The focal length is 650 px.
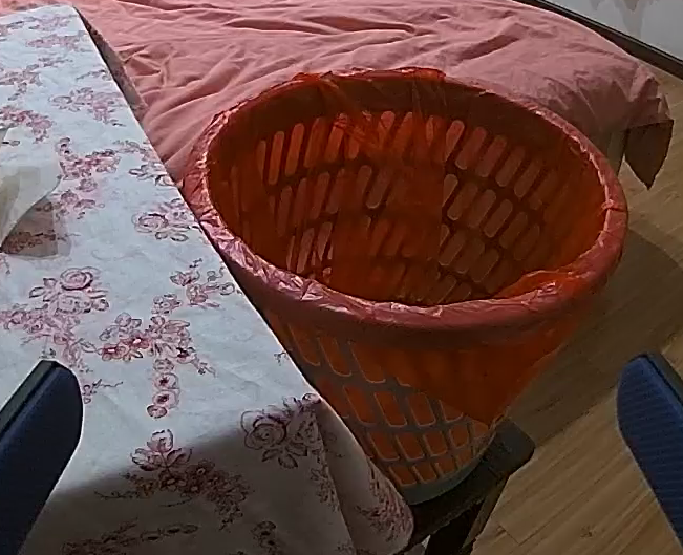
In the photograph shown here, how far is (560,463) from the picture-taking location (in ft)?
3.20

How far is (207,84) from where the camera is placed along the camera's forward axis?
97.8cm

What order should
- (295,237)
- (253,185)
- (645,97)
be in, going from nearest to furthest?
1. (253,185)
2. (295,237)
3. (645,97)

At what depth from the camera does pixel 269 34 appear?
1.16 m

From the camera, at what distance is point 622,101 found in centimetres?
111.7

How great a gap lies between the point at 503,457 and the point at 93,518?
394mm

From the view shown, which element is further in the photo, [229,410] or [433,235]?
[433,235]

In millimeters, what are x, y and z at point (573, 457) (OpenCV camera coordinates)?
(371, 304, 983)

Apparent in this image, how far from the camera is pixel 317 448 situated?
0.800 ft

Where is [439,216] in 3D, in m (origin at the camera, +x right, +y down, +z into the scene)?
(0.080, -0.049, 0.523)

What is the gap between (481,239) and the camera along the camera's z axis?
0.51 m

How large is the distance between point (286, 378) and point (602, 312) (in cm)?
113.2

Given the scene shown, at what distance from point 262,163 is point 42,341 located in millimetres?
236

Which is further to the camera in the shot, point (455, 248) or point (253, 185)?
point (455, 248)

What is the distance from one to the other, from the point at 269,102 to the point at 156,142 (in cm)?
43.7

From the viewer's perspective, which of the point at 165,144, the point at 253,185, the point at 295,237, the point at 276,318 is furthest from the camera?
the point at 165,144

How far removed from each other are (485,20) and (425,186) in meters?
0.90

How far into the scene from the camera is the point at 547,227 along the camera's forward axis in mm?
440

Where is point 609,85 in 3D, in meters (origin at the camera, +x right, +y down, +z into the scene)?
(0.504, -0.348, 1.103)

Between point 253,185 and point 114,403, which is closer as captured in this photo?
point 114,403

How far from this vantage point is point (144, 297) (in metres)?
0.28

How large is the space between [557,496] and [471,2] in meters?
1.03

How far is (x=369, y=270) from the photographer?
1.828 ft
